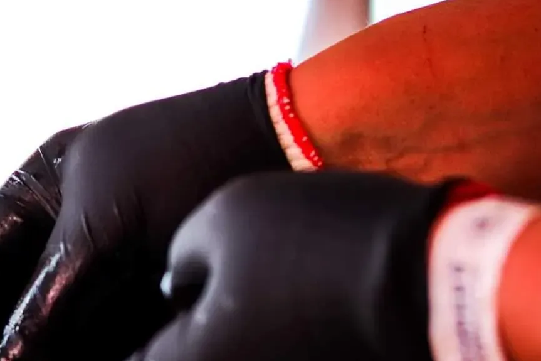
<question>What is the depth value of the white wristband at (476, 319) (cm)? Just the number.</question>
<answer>47.9</answer>
